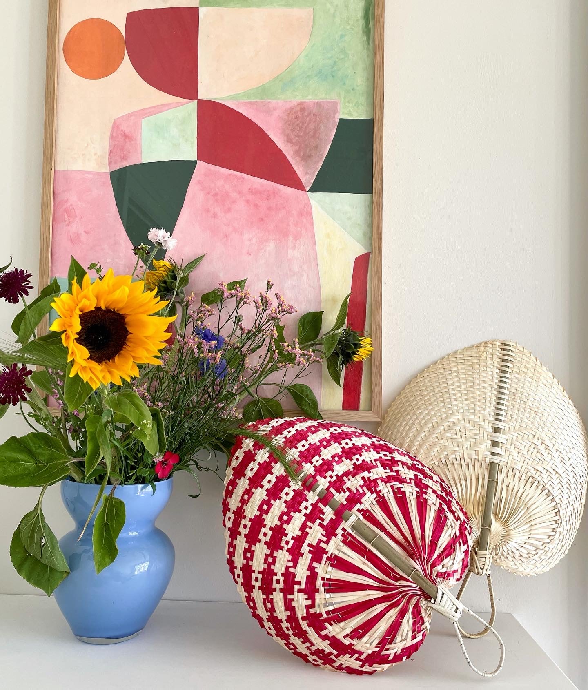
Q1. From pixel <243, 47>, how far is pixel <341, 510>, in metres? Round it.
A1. 0.71 metres

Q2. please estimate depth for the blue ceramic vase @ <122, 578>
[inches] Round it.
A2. 41 inches

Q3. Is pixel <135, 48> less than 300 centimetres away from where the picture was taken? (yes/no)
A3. yes

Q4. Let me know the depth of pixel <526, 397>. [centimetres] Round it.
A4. 117 centimetres

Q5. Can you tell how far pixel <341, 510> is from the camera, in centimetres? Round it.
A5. 98 centimetres

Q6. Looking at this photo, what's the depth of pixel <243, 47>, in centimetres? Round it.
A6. 124 centimetres

